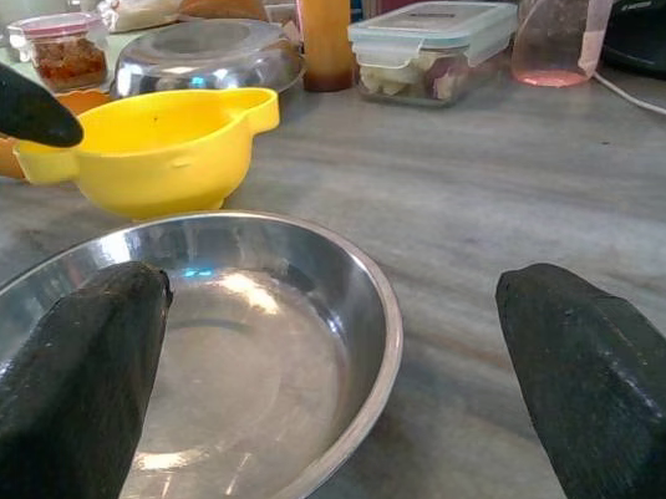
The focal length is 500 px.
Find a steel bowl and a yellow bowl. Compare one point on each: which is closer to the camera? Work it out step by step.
Steel bowl: at (275, 67), depth ≈ 42.5 cm
Yellow bowl: at (167, 152), depth ≈ 24.1 cm
Depths: 24.1 < 42.5
Closer: yellow bowl
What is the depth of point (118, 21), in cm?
71.8
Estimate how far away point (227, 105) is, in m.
0.317
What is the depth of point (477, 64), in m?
0.418
